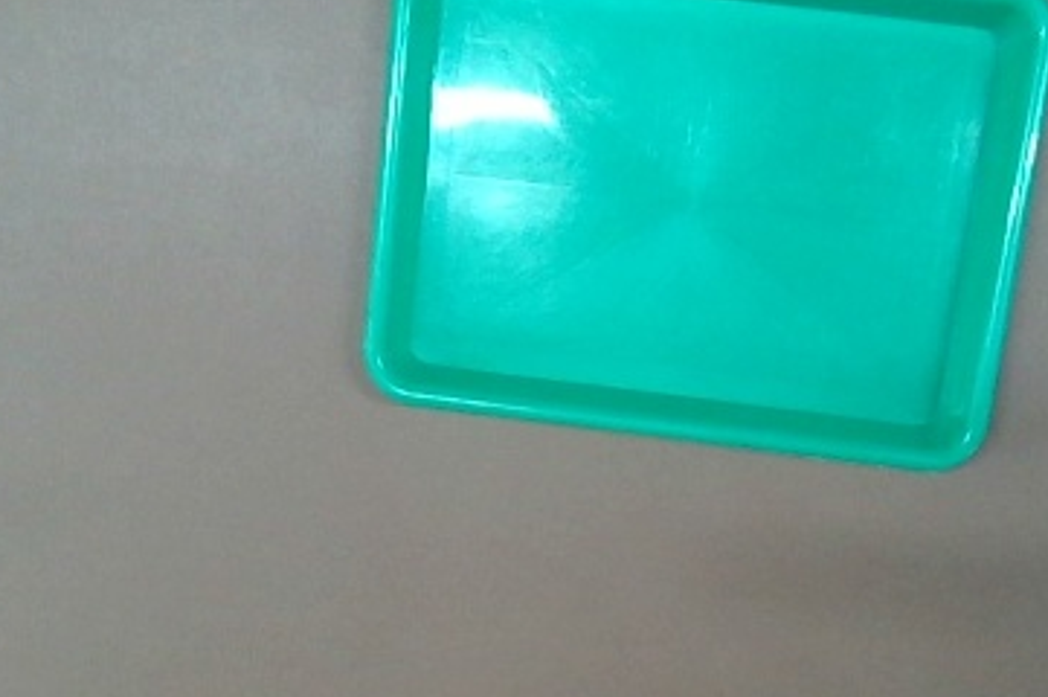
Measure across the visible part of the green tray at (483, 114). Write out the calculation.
Actual size ≈ 33.6 cm
Edge pixels: (383, 160), (1021, 230)
Apparent size = sqrt((1021 - 383)^2 + (230 - 160)^2) = 642 px
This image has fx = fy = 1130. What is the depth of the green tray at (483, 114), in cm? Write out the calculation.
Depth = focal length * actual size / apparent size = 1130 * 33.6 / 642 = 59.1 cm
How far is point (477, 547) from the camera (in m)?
0.653
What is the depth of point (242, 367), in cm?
64.3
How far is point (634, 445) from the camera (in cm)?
63.6
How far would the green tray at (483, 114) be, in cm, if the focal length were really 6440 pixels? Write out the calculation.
Depth = focal length * actual size / apparent size = 6440 * 33.6 / 642 = 337.0 cm
